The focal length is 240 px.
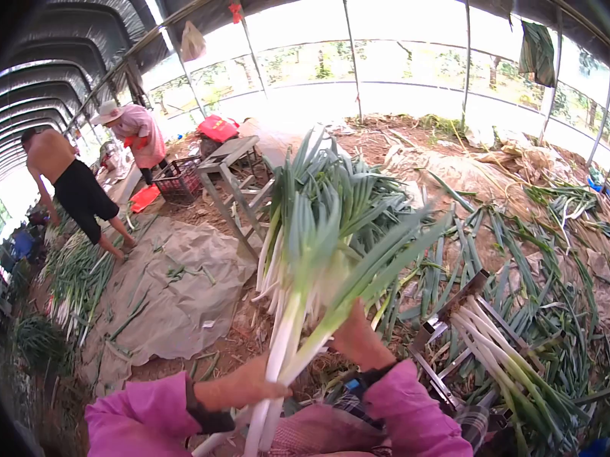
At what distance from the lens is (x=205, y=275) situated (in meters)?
1.27

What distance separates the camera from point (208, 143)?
1.83 metres

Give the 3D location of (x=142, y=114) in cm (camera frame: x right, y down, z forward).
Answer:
(-141.3, -98.6, 148.6)

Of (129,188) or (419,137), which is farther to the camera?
(129,188)

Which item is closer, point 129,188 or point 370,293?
point 370,293

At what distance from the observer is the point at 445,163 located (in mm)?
1432

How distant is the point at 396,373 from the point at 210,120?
219.2cm

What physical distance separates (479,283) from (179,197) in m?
2.15

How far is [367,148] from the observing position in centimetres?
182.2

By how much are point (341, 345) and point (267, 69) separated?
5572 millimetres

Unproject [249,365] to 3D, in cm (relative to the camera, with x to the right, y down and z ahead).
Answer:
(-8.4, 20.1, 29.8)

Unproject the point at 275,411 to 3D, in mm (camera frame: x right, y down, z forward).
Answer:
(-52, 288, 285)

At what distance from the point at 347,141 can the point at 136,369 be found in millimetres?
2288

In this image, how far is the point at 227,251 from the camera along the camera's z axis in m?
1.35

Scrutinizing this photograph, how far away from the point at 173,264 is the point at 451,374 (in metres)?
1.66

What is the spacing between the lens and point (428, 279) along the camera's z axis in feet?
3.02

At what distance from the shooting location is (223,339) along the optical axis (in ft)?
3.26

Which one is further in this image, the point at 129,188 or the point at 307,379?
the point at 129,188

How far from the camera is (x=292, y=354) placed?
0.33 metres

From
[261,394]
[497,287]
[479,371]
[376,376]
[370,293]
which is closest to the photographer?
[261,394]

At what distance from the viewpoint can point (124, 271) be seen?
1366 mm

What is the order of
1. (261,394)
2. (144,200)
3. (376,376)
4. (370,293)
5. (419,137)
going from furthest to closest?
(144,200) → (419,137) → (370,293) → (376,376) → (261,394)

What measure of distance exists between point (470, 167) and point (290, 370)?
1750 millimetres
